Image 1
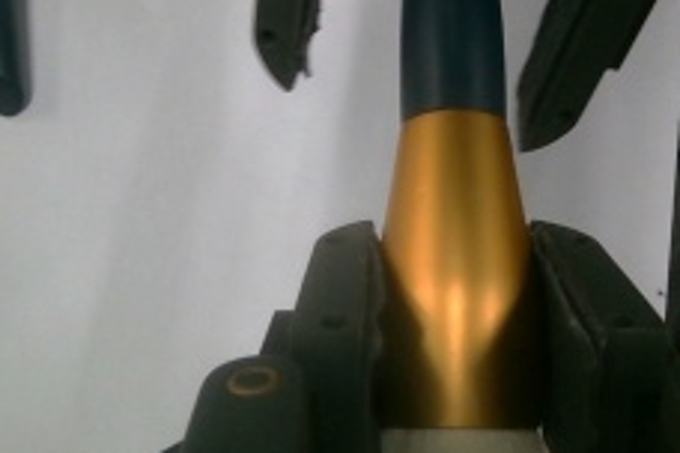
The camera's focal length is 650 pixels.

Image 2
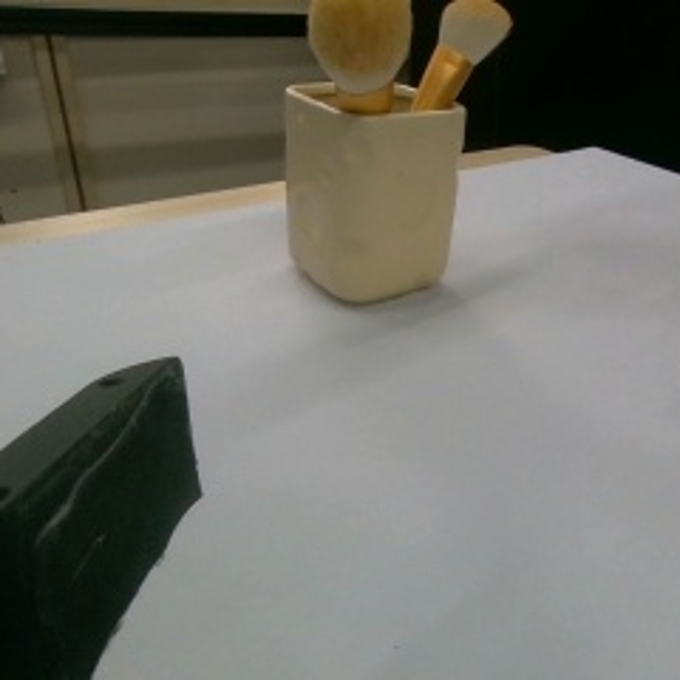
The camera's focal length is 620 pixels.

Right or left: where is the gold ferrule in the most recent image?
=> right
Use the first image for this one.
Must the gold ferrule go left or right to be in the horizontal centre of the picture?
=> left
